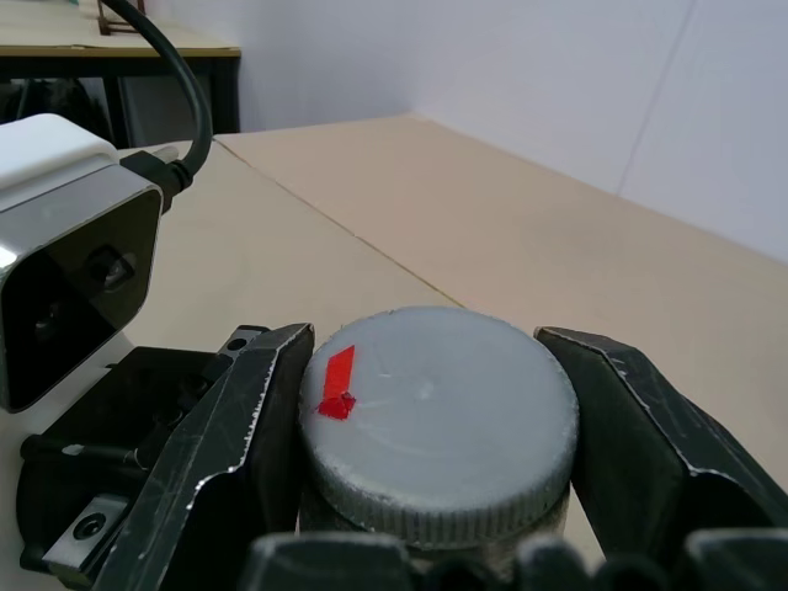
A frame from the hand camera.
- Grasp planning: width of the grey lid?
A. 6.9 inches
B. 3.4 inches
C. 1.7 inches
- C
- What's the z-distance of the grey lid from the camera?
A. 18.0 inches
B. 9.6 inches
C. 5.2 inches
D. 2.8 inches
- D
